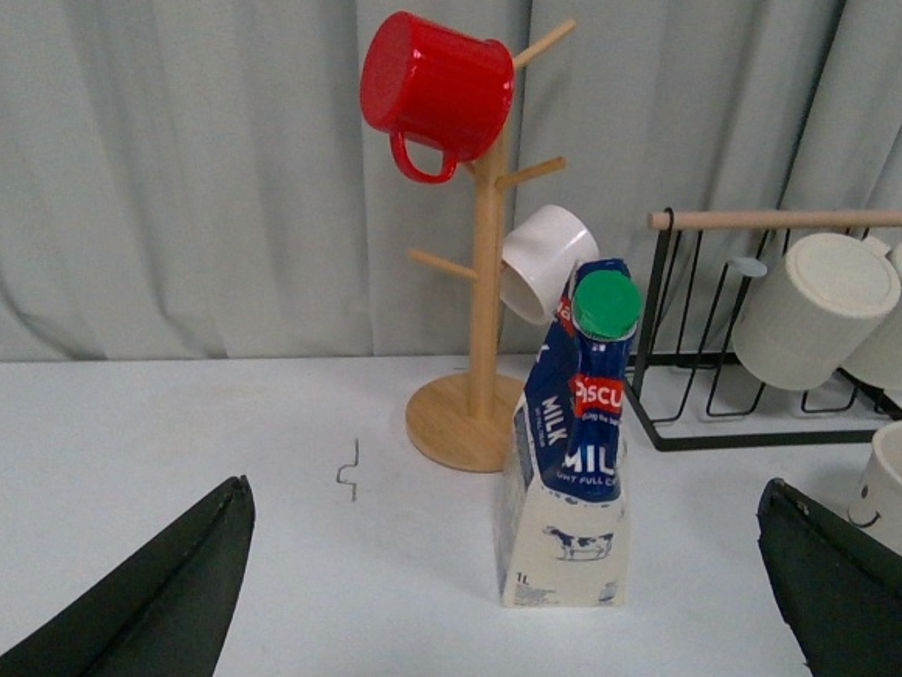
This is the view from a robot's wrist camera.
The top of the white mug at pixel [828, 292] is 16.8 centimetres above the table.
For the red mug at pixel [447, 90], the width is 8.8 centimetres.
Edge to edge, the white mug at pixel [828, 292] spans 7.6 centimetres.
